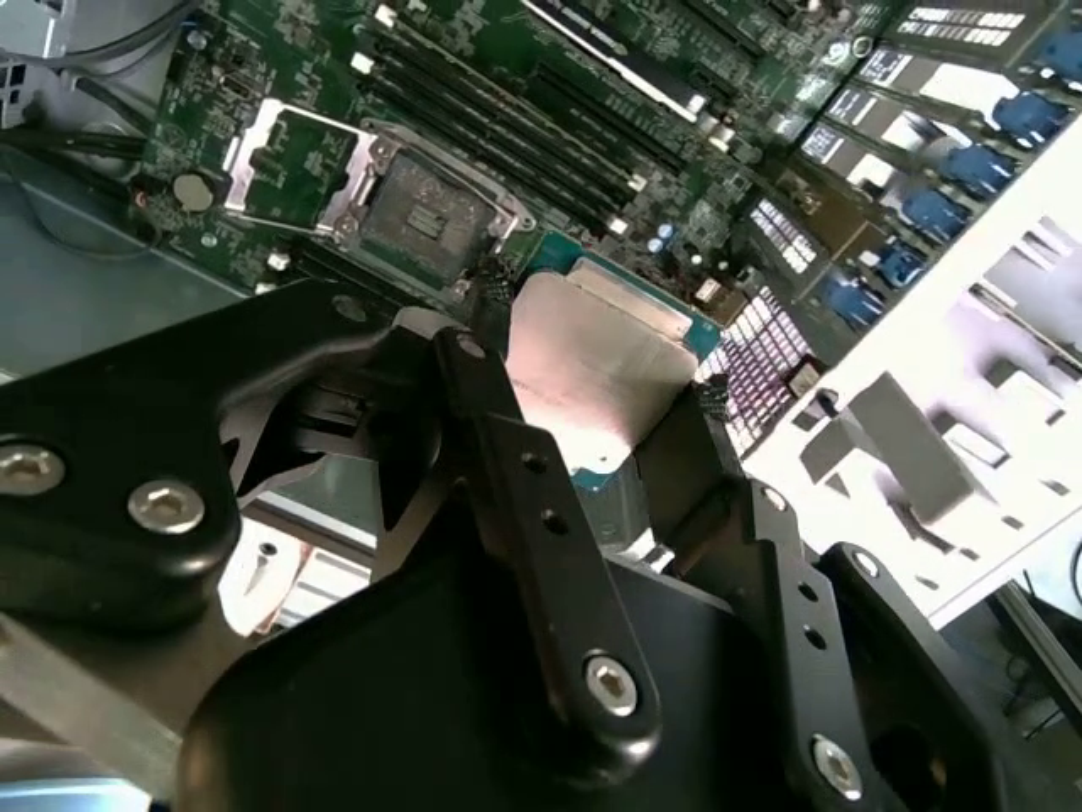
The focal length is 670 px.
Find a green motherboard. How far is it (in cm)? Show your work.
Position in the image: (369, 142)
Opposite edges: (144, 155), (761, 155)
Span in pixels = 761 − 144 = 617 px
Physical span ≈ 32.3 cm
Depth = focal length × physical span ÷ span in pixels = 670 × 32.3 ÷ 617 = 35.1 cm
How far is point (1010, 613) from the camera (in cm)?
121.2
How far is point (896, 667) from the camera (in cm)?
9.5
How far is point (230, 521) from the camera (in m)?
0.065
